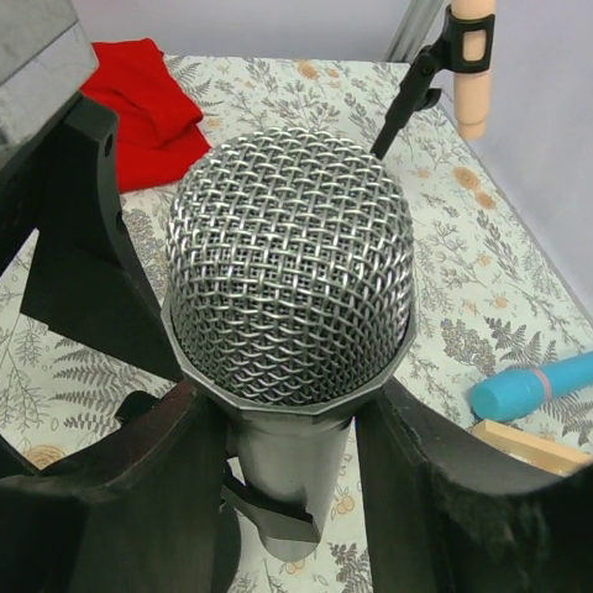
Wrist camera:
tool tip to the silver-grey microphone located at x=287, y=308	3 inches
